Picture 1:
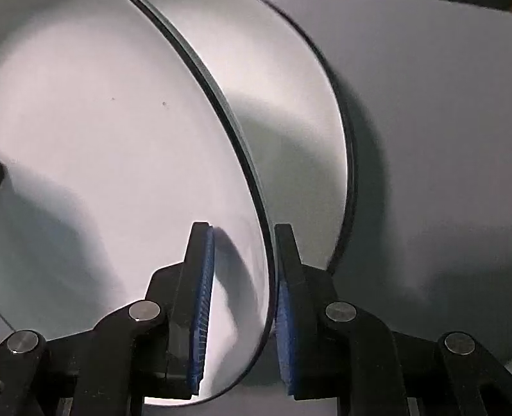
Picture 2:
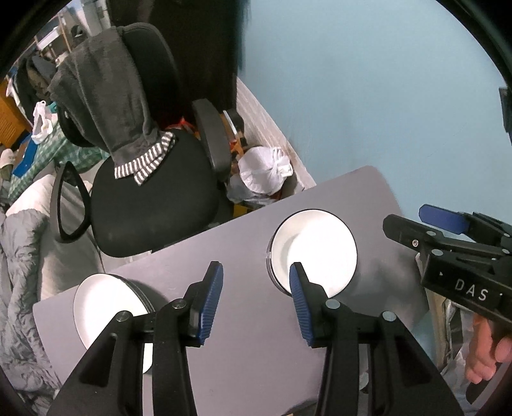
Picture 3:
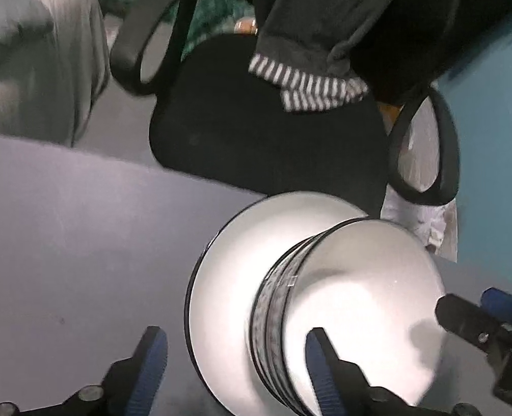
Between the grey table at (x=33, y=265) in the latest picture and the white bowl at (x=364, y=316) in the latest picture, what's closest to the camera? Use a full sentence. Between the white bowl at (x=364, y=316) in the latest picture and the grey table at (x=33, y=265) in the latest picture, the nearer to the camera turns out to be the white bowl.
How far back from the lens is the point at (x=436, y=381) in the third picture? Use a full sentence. Looking through the camera, the point at (x=436, y=381) in the third picture is about 10.4in away.
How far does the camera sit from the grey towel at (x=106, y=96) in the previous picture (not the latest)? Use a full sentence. The camera's distance to the grey towel at (x=106, y=96) in the previous picture (not the latest) comes out to 14.6in.
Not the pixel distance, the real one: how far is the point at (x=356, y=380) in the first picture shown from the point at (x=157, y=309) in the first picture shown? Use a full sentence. The direct distance between the point at (x=356, y=380) in the first picture shown and the point at (x=157, y=309) in the first picture shown works out to 1.7in.
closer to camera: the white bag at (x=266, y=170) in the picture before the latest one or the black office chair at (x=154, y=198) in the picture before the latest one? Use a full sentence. Of the white bag at (x=266, y=170) in the picture before the latest one and the black office chair at (x=154, y=198) in the picture before the latest one, the lower depth value goes to the black office chair.
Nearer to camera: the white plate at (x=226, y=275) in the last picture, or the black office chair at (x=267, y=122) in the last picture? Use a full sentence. Looking at the white plate at (x=226, y=275) in the last picture and the black office chair at (x=267, y=122) in the last picture, the camera sits closer to the white plate.
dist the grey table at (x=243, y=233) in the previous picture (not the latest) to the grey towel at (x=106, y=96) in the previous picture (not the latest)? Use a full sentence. Measured point to point, the grey table at (x=243, y=233) in the previous picture (not the latest) and the grey towel at (x=106, y=96) in the previous picture (not the latest) are 22.4in apart.
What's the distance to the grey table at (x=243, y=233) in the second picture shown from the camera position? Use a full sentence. The grey table at (x=243, y=233) in the second picture shown appears at a camera distance of 12.0in.
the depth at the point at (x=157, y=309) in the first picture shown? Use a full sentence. Measured from the camera, the point at (x=157, y=309) in the first picture shown is 3.2in away.
